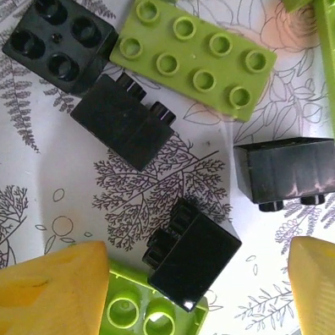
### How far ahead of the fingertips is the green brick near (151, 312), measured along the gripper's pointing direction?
It's 19 millimeters.

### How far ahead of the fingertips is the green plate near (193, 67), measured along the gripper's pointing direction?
It's 65 millimeters.

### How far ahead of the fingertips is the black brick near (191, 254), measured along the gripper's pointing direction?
It's 16 millimeters.

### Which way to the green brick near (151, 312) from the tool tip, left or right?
Hmm, left.

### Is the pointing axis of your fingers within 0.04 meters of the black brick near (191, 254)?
Yes.

